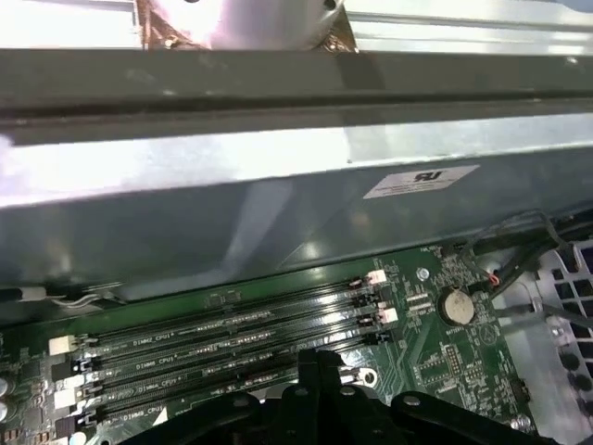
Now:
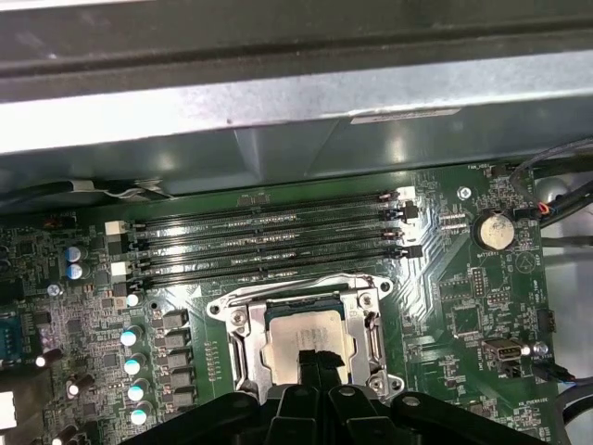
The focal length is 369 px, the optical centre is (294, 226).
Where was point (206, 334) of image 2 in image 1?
out of view
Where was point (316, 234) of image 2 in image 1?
[293, 328]
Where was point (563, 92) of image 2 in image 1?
[590, 142]
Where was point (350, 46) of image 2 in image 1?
[436, 101]
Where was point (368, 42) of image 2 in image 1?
[450, 98]
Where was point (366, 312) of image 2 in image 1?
hidden
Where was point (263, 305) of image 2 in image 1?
hidden
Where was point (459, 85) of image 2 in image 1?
[522, 135]
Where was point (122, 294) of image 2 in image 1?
[67, 433]
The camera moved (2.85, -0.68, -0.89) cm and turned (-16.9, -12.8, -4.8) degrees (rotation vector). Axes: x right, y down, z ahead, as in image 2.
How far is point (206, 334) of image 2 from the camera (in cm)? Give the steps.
Same point in image 1: out of view, so can't triangulate
Depth ≈ 19.9 cm
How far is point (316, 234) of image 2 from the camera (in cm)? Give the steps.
Same point in image 1: (293, 328)
Lens distortion: small
With the camera's turn undone = (293, 328) rotated by (16.9, 12.8, 4.8) degrees = (372, 220)
Disparity in x = 372 − 316 = 56 px
Pixels from centre = 372 − 294 = 78 px
Depth = (focal length × move right − pixels from centre × move ahead) / disparity = (369 × 2.85 − 78 × (-0.89)) / 56 = (1051.65 − (-69.42)) / 56 = 1121.07 / 56 = 20.0 cm
